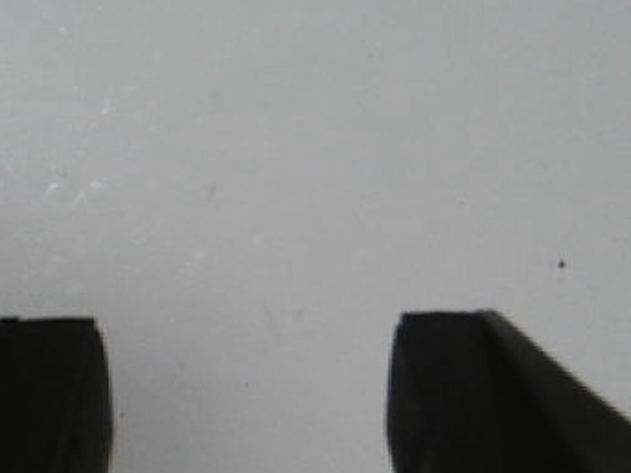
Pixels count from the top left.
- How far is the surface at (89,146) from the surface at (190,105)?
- 4.8 cm
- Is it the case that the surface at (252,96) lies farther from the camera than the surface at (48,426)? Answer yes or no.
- yes
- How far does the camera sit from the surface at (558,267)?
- 39.9 cm
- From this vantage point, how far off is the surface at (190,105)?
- 39.1 cm
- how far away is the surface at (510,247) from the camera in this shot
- 39.8 cm
